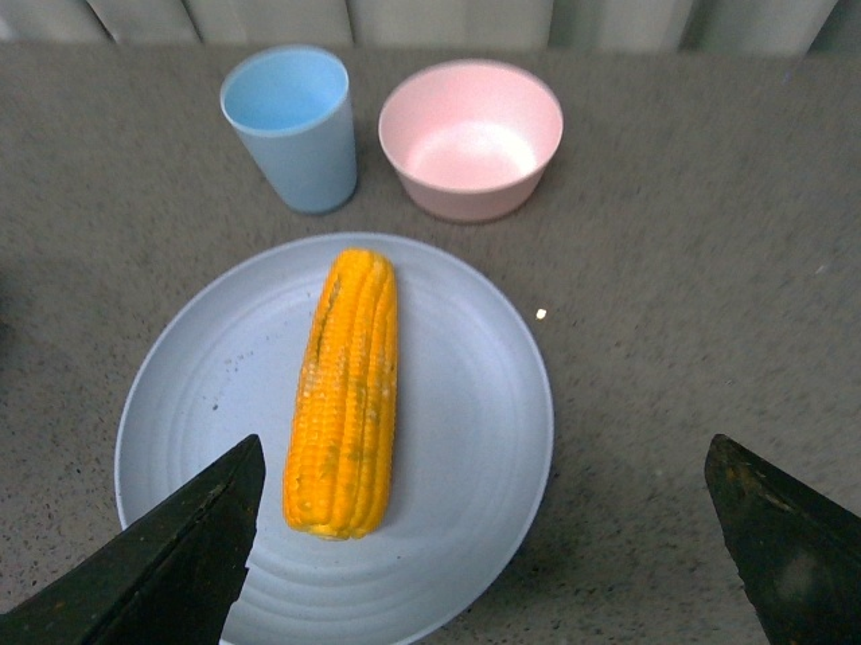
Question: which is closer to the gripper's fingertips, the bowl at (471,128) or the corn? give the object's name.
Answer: The corn

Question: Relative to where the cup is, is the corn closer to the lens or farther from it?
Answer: Closer

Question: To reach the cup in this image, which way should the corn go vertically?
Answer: Up

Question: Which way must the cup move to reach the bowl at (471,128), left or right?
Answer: Right

